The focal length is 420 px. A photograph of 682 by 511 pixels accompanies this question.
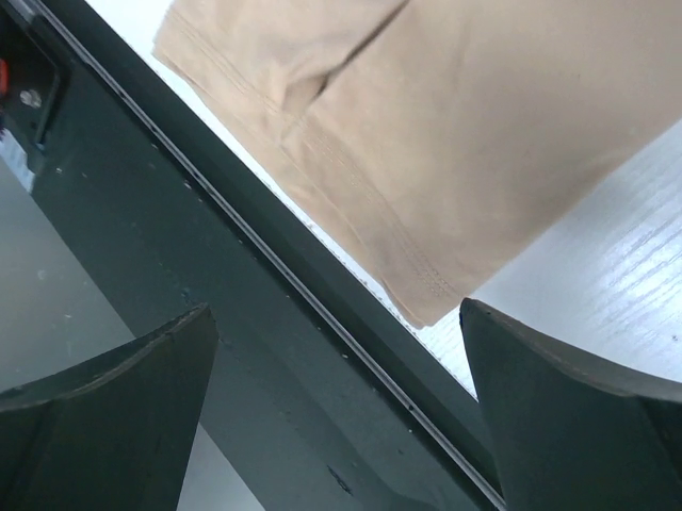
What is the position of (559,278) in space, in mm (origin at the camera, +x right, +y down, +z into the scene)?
(100, 9, 189)

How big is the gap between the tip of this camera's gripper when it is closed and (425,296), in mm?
81

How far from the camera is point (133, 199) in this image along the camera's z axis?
0.295 meters

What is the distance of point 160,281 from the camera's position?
0.295 metres

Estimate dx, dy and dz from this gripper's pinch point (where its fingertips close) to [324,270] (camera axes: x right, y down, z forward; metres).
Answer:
(-0.009, -0.010, 0.091)

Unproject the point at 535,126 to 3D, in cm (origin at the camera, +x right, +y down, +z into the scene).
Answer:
(8.6, -5.8, 18.3)

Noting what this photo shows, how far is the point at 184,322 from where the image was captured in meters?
0.123

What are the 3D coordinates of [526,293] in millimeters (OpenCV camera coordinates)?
(88, 17, 196)

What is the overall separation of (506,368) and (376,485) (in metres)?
0.174

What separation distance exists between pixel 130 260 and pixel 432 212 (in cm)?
22.4

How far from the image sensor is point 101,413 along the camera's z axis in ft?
0.257

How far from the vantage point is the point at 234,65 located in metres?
0.242

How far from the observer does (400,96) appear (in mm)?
205

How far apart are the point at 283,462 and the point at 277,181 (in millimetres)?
181

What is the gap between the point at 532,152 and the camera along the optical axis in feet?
0.607

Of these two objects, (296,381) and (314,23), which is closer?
(314,23)

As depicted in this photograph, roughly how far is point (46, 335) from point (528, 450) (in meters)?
0.416

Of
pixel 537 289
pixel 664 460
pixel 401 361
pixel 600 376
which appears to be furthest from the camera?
pixel 401 361

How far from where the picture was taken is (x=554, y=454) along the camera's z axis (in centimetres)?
8.5

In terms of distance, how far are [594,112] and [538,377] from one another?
136 mm

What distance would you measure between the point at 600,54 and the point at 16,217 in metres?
0.444

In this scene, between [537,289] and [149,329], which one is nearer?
[537,289]

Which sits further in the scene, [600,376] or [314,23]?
[314,23]

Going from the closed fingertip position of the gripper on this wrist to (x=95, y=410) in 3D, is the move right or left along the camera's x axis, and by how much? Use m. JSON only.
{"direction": "left", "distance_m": 0.044}

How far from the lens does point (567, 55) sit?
175 millimetres

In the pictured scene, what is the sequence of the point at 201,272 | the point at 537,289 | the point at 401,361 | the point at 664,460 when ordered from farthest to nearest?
the point at 201,272 > the point at 401,361 > the point at 537,289 > the point at 664,460

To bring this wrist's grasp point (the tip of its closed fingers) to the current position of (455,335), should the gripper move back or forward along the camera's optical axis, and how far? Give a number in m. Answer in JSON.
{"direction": "forward", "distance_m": 0.066}
